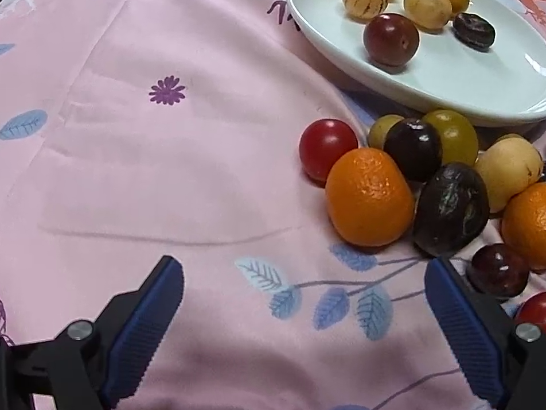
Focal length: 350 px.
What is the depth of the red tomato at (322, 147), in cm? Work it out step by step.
True size ≈ 3.2 cm
Edge pixels: (303, 168), (346, 123)
Size in the image = √((346 − 303)² + (168 − 123)²) = 62 px
Distance from the camera = focal length × true size / size in the image = 350 × 3.2 / 62 = 18.1 cm
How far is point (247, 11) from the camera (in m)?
0.292
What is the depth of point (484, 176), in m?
0.168
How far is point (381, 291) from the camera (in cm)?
15.1
